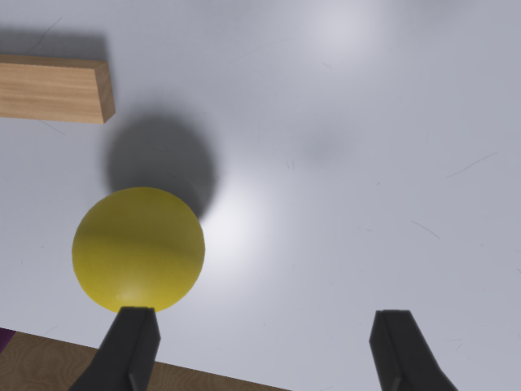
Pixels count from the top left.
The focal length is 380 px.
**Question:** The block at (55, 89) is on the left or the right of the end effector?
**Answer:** Left

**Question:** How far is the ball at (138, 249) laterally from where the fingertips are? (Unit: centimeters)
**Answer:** 6 cm to the left

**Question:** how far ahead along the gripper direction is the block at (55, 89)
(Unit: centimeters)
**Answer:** 9 cm

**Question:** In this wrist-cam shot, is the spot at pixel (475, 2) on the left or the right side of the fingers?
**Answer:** Right

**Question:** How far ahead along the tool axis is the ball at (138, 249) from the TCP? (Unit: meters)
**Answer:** 0.05 m

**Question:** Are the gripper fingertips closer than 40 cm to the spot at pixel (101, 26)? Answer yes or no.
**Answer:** Yes

